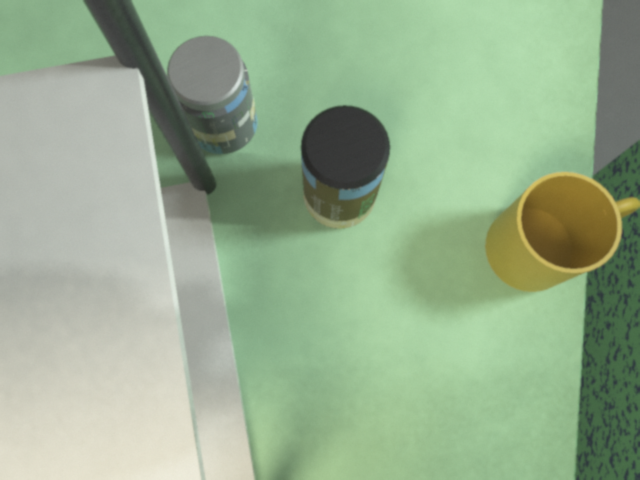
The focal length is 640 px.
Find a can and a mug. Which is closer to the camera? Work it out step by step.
Can: pixel (343, 164), depth ≈ 46.2 cm
Mug: pixel (556, 232), depth ≈ 57.3 cm
Comparison: 46.2 < 57.3
Closer to the camera: can
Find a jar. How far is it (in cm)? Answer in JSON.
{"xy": [214, 93], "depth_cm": 49.1}
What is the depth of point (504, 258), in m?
0.529
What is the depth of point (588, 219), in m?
0.528
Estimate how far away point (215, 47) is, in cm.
50.0
